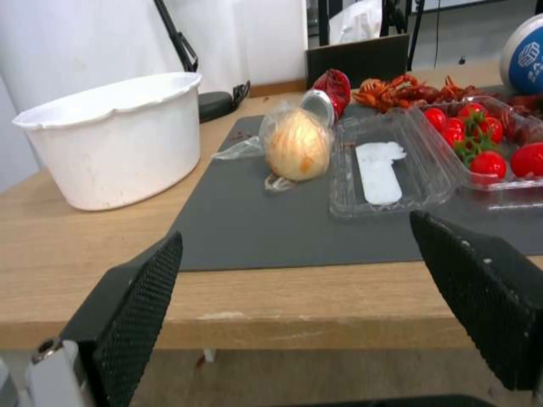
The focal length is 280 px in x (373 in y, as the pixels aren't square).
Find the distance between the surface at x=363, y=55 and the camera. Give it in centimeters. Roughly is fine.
62 cm
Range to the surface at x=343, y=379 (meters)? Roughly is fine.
0.96 m
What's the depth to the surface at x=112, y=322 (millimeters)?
70 mm
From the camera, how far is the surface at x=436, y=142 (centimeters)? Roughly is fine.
28 cm
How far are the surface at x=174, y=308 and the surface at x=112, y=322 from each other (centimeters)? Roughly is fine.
14 cm
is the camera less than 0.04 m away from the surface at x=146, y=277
nope
